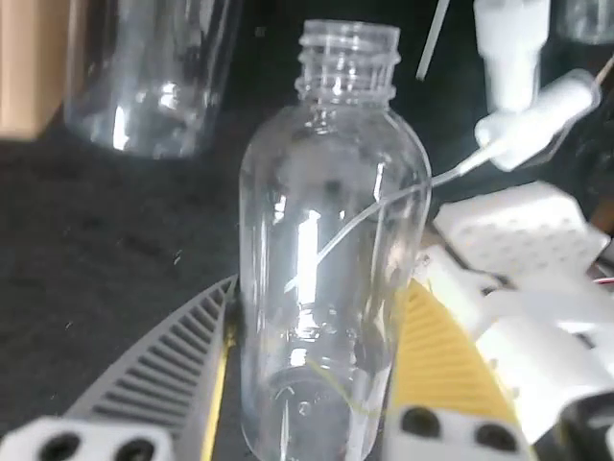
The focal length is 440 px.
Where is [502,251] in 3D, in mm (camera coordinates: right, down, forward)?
(92, 12, 195)

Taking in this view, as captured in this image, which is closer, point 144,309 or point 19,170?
point 19,170

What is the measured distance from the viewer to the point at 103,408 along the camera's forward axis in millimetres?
98

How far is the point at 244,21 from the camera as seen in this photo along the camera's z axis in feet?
0.49

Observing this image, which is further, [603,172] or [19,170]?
[603,172]

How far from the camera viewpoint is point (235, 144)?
170 millimetres

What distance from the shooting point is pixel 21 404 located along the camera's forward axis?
0.705ft

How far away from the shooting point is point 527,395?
0.16 meters

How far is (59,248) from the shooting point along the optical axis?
0.18m

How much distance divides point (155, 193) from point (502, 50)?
0.467ft

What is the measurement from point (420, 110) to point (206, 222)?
0.322 feet

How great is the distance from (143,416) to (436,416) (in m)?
0.07

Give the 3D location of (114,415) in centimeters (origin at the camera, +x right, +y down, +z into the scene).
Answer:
(-4.0, 4.2, 9.8)

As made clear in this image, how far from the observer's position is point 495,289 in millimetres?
191

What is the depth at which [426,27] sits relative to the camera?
0.16 metres
